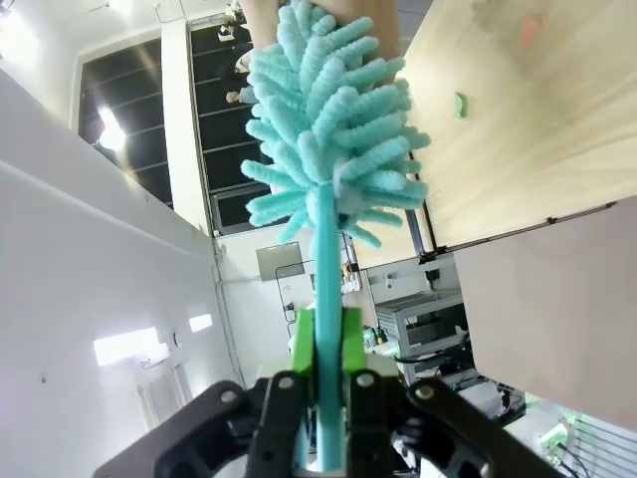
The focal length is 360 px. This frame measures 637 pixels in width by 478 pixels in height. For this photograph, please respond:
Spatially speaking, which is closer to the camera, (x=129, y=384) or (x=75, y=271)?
(x=75, y=271)

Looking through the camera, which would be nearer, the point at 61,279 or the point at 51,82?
the point at 61,279

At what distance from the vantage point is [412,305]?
234.4cm

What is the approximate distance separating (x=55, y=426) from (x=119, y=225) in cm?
181.4

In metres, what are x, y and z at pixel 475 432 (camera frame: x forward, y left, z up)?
(0.079, -0.041, -0.049)

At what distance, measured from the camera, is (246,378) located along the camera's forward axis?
6079mm

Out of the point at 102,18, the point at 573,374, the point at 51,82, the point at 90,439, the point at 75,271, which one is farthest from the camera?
the point at 102,18

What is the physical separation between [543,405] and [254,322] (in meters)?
5.766

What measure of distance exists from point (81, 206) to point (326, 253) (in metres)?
2.583

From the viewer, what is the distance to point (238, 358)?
6.091m

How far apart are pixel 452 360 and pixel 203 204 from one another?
451.9cm

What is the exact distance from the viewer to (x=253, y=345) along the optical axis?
242.64 inches

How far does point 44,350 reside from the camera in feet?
4.664

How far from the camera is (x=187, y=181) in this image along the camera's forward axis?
17.981 feet

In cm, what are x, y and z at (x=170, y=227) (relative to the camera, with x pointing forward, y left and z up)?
(406.5, 178.4, 21.8)

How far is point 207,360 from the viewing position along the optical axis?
170.19 inches

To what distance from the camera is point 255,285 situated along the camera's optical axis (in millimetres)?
6276
